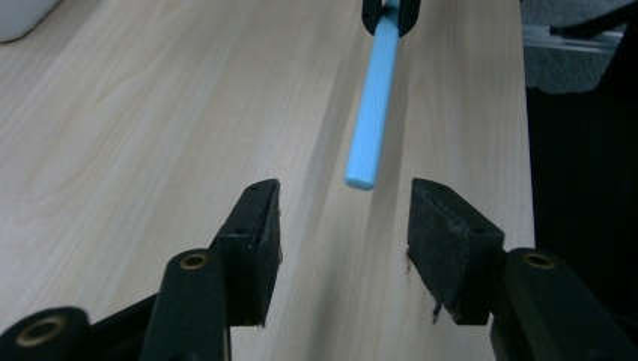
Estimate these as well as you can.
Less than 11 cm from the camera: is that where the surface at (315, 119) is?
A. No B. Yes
A
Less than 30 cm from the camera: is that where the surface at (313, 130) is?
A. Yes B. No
A
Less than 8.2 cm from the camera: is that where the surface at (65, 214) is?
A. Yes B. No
B
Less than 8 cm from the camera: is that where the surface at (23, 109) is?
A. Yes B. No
B
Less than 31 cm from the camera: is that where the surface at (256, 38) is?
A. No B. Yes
B
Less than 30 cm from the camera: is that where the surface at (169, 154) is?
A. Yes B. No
A
